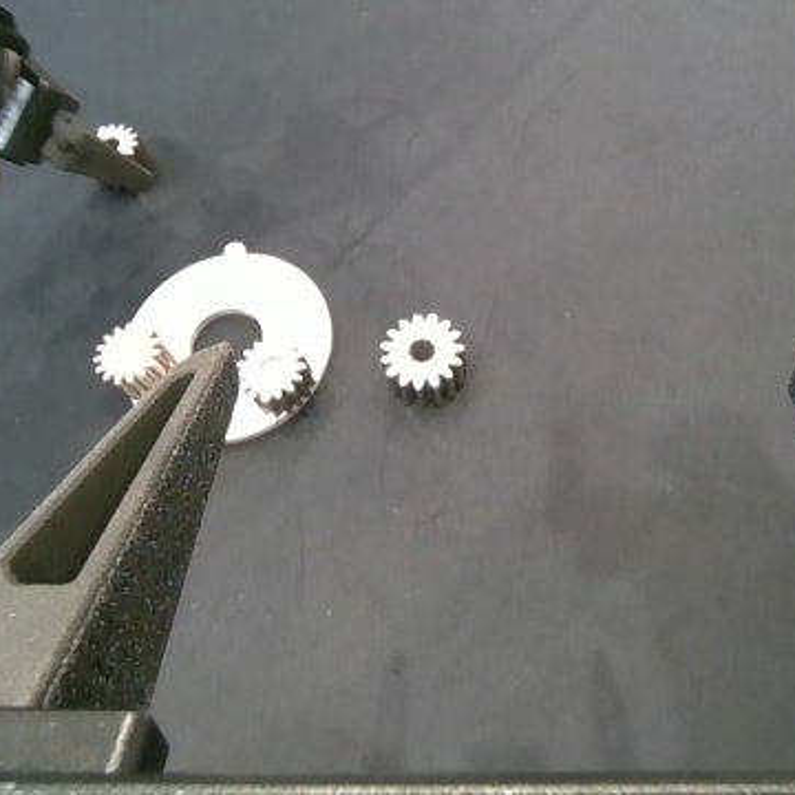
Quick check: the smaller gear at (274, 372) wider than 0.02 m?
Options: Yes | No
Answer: Yes
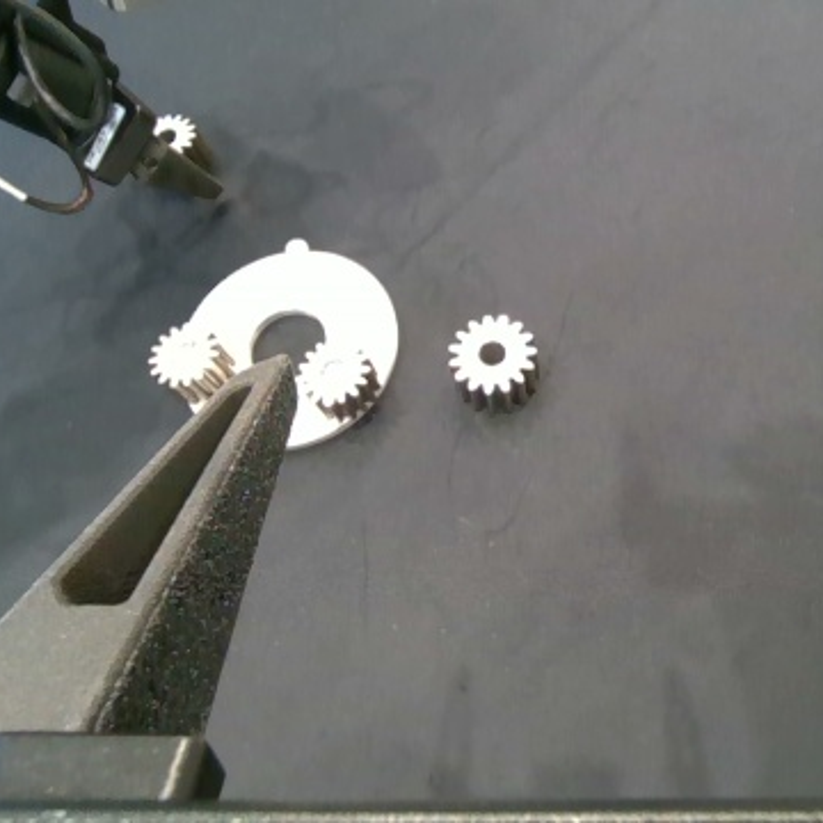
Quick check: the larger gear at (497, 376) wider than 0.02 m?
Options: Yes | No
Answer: Yes
